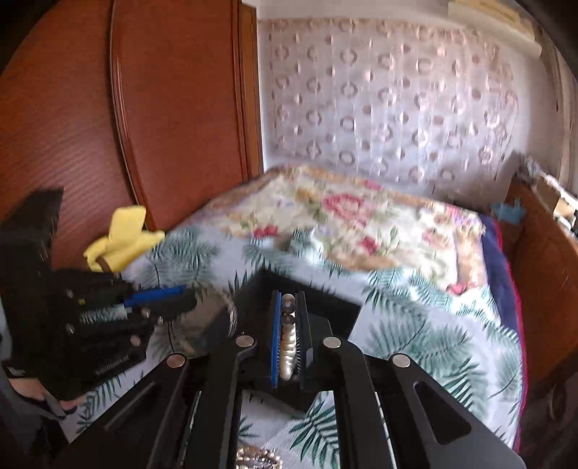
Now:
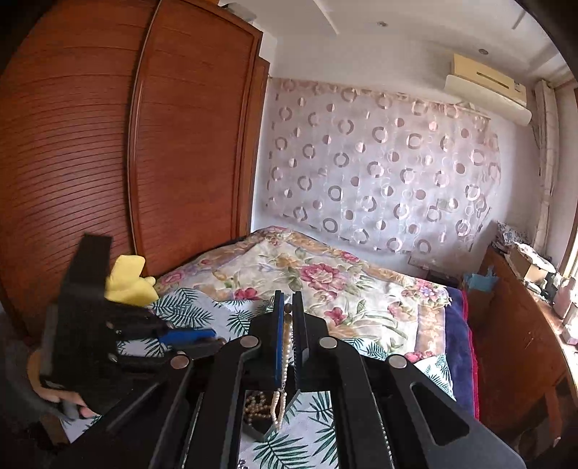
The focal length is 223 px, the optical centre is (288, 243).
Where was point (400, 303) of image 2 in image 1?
[434, 230]
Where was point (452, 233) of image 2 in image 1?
[475, 161]
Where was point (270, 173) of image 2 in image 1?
[276, 112]
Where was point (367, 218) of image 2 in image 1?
[384, 148]
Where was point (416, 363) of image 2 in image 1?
[462, 295]
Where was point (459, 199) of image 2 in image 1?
[479, 125]
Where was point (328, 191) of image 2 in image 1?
[340, 123]
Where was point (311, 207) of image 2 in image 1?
[324, 142]
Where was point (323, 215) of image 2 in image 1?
[338, 148]
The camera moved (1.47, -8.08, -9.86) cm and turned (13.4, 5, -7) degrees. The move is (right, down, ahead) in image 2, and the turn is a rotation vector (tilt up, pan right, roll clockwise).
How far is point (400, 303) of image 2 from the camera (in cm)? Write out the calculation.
Same point in image 1: (434, 230)
Lens distortion: too large to triangulate
Depth by eye ≈ 102.3 cm
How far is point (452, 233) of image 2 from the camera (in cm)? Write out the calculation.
Same point in image 1: (475, 161)
Lens distortion: too large to triangulate
Depth by eye ≈ 157.9 cm
